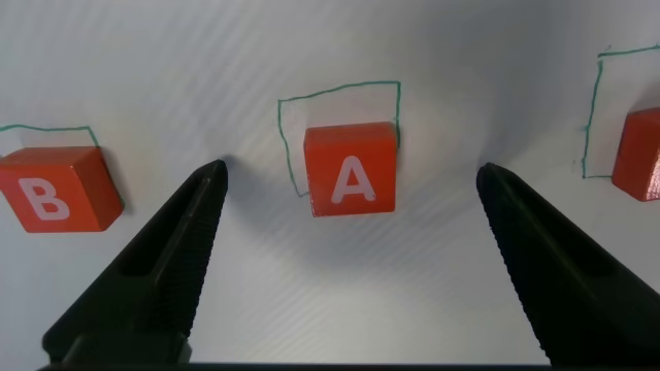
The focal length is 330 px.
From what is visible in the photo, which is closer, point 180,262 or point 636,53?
point 180,262

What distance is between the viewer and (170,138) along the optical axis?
12.1 cm

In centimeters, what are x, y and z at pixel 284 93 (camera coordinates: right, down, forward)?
(-1.3, -3.1, 11.3)

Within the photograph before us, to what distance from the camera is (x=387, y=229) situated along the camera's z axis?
14.0 cm

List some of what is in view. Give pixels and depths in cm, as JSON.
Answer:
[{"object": "tile", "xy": [352, 154], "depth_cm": 10.6}]

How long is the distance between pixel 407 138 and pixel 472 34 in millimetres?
38

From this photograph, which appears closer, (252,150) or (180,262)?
(180,262)

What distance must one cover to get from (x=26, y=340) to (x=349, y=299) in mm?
176

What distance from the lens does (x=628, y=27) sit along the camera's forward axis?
0.102 m

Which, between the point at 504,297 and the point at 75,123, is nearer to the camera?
the point at 75,123

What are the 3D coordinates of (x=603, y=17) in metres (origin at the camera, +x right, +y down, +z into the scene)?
(0.085, -0.051, 0.101)

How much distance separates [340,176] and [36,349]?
202 millimetres

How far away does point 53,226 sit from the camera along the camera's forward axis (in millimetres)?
123

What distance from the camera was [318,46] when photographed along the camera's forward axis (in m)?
0.105

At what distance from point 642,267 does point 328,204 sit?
0.150 m

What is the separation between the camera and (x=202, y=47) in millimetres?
106

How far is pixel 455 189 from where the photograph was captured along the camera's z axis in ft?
0.427

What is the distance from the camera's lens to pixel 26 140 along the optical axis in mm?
122
